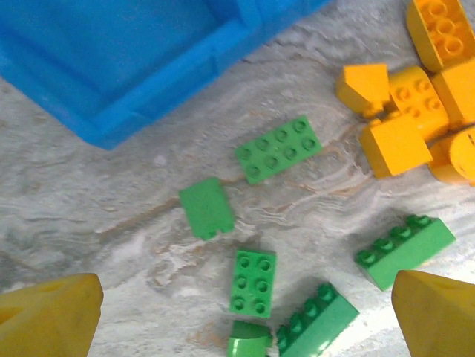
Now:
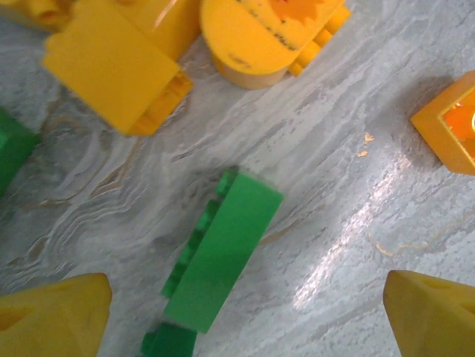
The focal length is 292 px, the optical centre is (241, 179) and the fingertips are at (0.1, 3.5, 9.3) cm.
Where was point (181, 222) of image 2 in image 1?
[370, 231]
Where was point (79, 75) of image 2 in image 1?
[385, 141]
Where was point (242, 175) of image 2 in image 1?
[440, 220]
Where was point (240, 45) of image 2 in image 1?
[464, 162]
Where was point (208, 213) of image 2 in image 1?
[410, 230]
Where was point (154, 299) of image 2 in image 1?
[333, 267]
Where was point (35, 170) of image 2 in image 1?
[307, 168]
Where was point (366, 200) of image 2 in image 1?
out of view
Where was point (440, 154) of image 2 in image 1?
out of view
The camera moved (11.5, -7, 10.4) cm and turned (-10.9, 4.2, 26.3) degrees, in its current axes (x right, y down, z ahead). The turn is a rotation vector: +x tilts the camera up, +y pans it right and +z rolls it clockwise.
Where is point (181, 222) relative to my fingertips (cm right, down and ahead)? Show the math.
In image 1: (370, 231)
Lens distortion: small
Corrected for the turn = (370, 231) rotated by (10.9, -4.2, -26.3) degrees = (343, 120)
Shift in x = 343 - 181 = 162 px
Pixels from centre = 343 - 241 = 102 px
Depth = (focal length * move right - pixels from centre * move ahead) / shift = (292 * 11.5 - 102 * 10.4) / 162 = (3358 - 1060.8) / 162 = 2297.2 / 162 = 14.2 cm
Right of the camera = (x - centre x) * depth / focal length = (181 - 241) * 14.2 / 292 = -2.9 cm
Down from the camera = (y - centre y) * depth / focal length = (222 - 179) * 14.2 / 292 = 2.1 cm
From the fingertips = (right, down, depth) - fingertips = (-2.9, 2.1, 14.2) - (0.1, 3.5, 9.3) = (-3.0, -1.4, 4.9) cm
Would the fingertips close on that exact spot? no
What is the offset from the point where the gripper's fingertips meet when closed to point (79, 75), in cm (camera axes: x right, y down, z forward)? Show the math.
In image 1: (385, 141)
Lens distortion: small
Corrected for the turn = (385, 141) rotated by (10.9, -4.2, -26.3) degrees = (323, 28)
Shift in x = 323 - 79 = 244 px
Pixels from centre = 323 - 241 = 82 px
Depth = (focal length * move right - pixels from centre * move ahead) / shift = (292 * 11.5 - 82 * 10.4) / 244 = (3358 - 852.8) / 244 = 2505.2 / 244 = 10.3 cm
Right of the camera = (x - centre x) * depth / focal length = (79 - 241) * 10.3 / 292 = -5.7 cm
Down from the camera = (y - centre y) * depth / focal length = (75 - 179) * 10.3 / 292 = -3.7 cm
From the fingertips = (right, down, depth) - fingertips = (-5.7, -3.7, 10.3) - (0.1, 3.5, 9.3) = (-5.8, -7.2, 1.0) cm
Would the fingertips close on that exact spot? no
